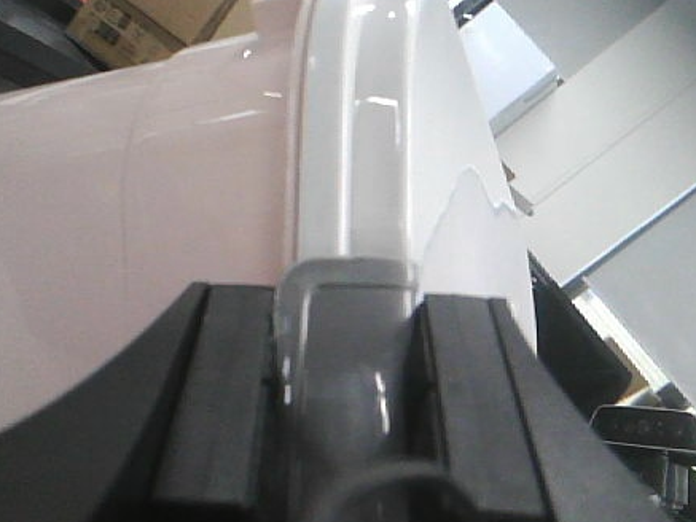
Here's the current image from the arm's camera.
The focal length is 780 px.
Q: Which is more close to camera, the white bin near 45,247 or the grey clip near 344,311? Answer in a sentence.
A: Comparing the white bin near 45,247 with the grey clip near 344,311, the nearer to the camera is the grey clip.
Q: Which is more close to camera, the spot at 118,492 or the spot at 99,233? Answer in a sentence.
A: Comparing the spot at 118,492 with the spot at 99,233, the nearer to the camera is the spot at 118,492.
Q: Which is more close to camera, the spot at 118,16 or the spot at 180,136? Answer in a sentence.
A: Comparing the spot at 118,16 with the spot at 180,136, the nearer to the camera is the spot at 180,136.
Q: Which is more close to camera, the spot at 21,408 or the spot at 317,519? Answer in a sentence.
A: Comparing the spot at 21,408 with the spot at 317,519, the nearer to the camera is the spot at 317,519.
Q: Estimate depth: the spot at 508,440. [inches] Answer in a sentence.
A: The spot at 508,440 has a depth from the camera of 3.3 inches.
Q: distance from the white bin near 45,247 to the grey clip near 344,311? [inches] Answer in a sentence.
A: Between the white bin near 45,247 and the grey clip near 344,311, the distance is 3.0 inches.
